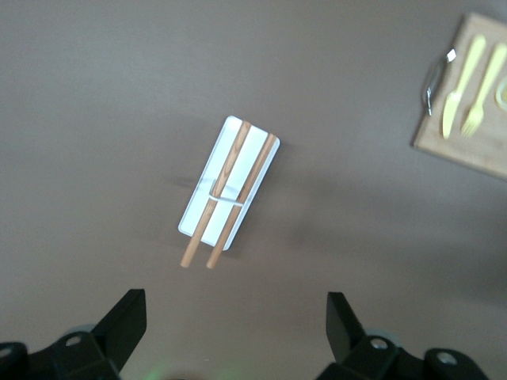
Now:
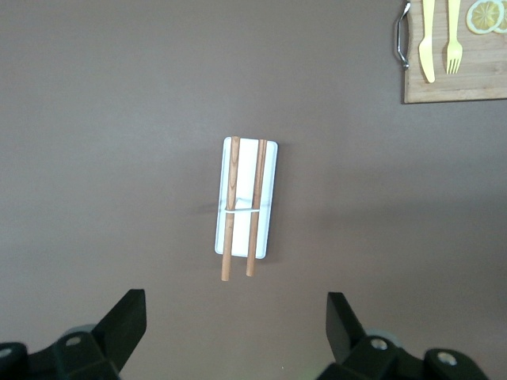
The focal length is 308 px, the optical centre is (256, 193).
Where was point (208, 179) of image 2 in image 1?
[196, 152]
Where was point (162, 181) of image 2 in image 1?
[145, 137]
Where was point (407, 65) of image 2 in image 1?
[430, 111]
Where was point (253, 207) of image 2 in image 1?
[237, 200]
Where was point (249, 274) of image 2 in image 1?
[210, 265]
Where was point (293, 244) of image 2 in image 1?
[260, 245]
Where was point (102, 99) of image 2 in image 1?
[105, 20]
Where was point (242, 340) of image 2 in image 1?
[176, 323]
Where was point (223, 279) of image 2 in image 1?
[183, 264]
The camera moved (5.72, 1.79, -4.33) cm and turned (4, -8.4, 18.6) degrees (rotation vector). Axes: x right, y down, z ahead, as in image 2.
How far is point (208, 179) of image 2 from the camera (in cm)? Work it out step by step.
In image 1: (196, 152)
Lens distortion: small
Corrected for the turn = (196, 152) rotated by (-4, 8.4, -18.6) degrees = (235, 188)
Disparity in x = 235 − 208 = 27 px
Pixels from centre = 235 − 256 = -21 px
Depth = (focal length × move right − pixels from centre × move ahead) ÷ disparity = (308 × 5.72 − (-21) × (-4.33)) ÷ 27 = (1761.76 − 90.93) ÷ 27 = 1670.83 ÷ 27 = 61.9 cm
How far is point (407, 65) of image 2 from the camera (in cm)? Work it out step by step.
In image 1: (430, 111)
Lens distortion: small
Corrected for the turn = (430, 111) rotated by (-4, 8.4, -18.6) degrees = (454, 65)
Disparity in x = 454 − 407 = 47 px
Pixels from centre = 454 − 256 = 198 px
Depth = (focal length × move right − pixels from centre × move ahead) ÷ disparity = (308 × 5.72 − 198 × (-4.33)) ÷ 47 = (1761.76 − (-857.34)) ÷ 47 = 2619.1 ÷ 47 = 55.7 cm
